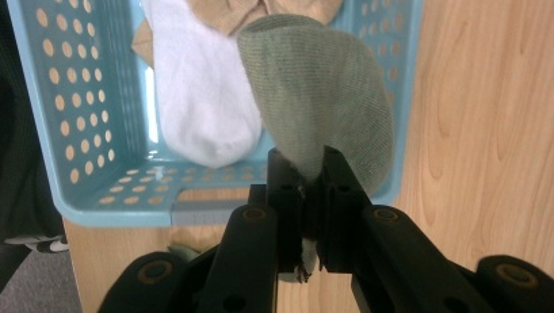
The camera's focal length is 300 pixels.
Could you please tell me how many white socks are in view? One white sock
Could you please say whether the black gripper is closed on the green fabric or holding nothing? The gripper is closed on the green fabric.
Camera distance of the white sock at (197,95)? It's 21.4 cm away.
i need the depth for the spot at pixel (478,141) Maybe 28.1 cm.
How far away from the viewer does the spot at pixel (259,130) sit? It's about 23.5 cm away.
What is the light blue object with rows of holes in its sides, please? A plastic basket
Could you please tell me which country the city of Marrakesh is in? Morocco
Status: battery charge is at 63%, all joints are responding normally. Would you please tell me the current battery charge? The battery charge is at 63%.
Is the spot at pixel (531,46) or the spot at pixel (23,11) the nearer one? The spot at pixel (23,11).
